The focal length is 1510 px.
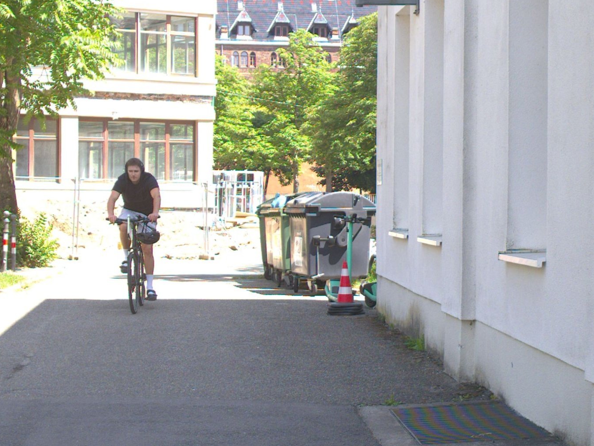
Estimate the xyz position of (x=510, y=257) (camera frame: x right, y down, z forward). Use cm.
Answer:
(143, 23, 1007)

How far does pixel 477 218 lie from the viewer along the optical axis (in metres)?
11.2

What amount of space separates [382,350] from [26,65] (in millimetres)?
17057

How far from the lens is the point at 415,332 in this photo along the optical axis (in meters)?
14.9

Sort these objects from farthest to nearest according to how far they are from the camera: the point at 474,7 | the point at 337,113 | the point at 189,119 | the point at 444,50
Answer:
the point at 337,113 → the point at 189,119 → the point at 444,50 → the point at 474,7

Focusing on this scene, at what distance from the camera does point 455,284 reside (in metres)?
11.9

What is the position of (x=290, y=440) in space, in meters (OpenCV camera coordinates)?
(-0.04, 1.31, 9.13)

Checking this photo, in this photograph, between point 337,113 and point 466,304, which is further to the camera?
point 337,113

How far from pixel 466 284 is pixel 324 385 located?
52.2 inches

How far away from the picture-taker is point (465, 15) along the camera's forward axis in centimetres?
1159

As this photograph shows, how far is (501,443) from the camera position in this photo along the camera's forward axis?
8.91m

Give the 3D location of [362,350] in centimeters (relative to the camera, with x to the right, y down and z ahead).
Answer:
(61, 117, 1395)

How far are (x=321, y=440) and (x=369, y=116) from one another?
61.2 meters

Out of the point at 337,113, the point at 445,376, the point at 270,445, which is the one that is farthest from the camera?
the point at 337,113

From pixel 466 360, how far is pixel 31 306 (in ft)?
28.2

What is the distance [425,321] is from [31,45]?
13.8 meters

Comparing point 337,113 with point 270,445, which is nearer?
point 270,445

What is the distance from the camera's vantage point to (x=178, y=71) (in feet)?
196

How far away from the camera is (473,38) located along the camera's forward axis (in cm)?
1111

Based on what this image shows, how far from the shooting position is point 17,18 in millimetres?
31475

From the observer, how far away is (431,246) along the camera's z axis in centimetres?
1374

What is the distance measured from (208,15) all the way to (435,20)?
47.1 m

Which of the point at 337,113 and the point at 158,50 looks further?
the point at 337,113
